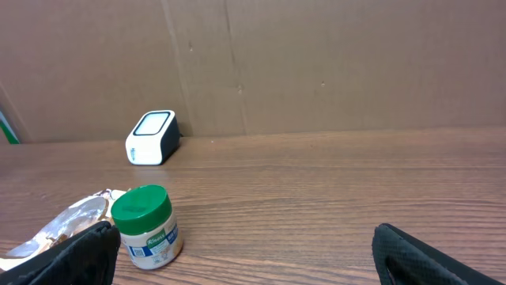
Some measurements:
**If the white barcode scanner is ranked as less distant from the camera than the green-lidded jar, is that ranking wrong or correct?**
wrong

**Which side of the frame, right or left, holds the white barcode scanner?**
left

**If you kept only the pixel columns with index below width / 2, would the green-lidded jar still be visible?**
yes

**Pulling the white barcode scanner toward the side edge of the photo it's farthest from: right or left?**
right

